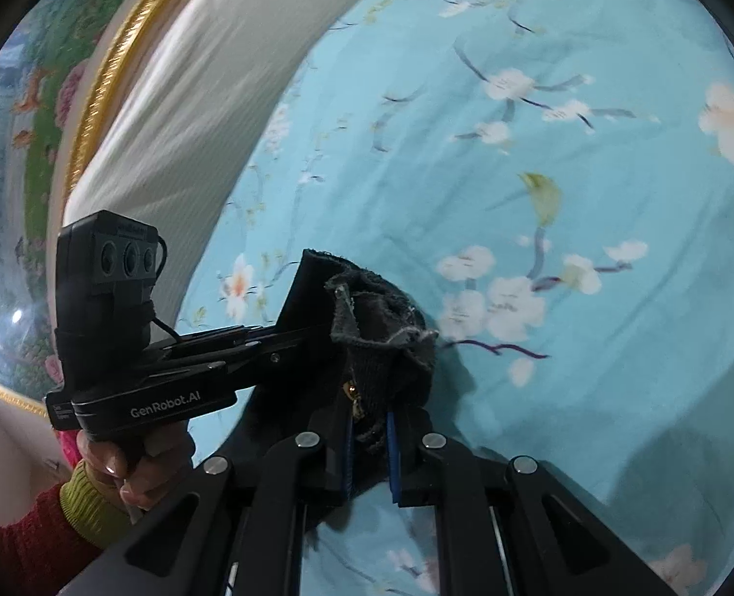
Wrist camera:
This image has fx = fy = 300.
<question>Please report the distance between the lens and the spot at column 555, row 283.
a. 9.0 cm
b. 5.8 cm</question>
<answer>a.</answer>
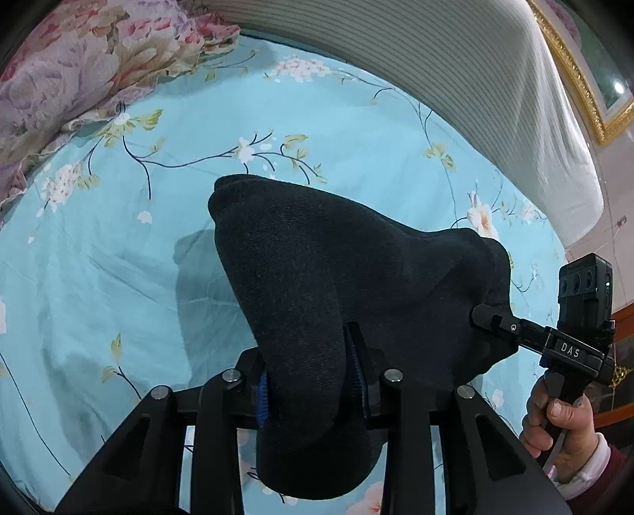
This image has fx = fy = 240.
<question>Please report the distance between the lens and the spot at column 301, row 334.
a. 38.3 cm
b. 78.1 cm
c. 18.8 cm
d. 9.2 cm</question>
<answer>d.</answer>
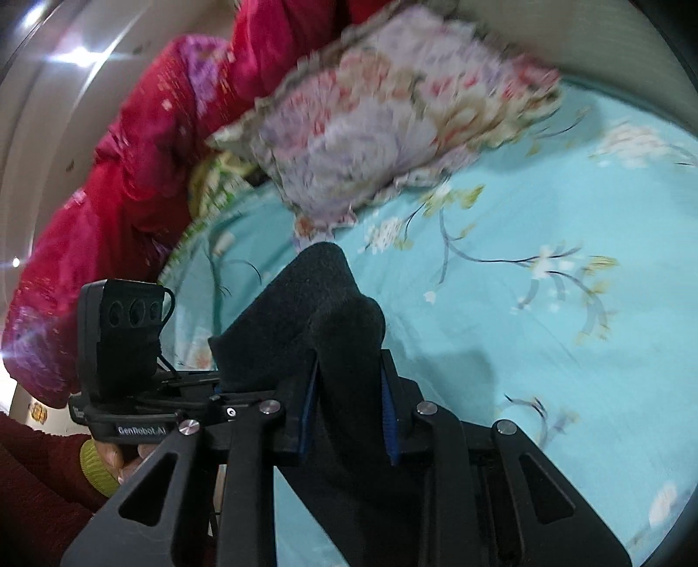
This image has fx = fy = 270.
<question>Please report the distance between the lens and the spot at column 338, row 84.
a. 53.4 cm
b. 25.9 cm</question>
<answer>b.</answer>
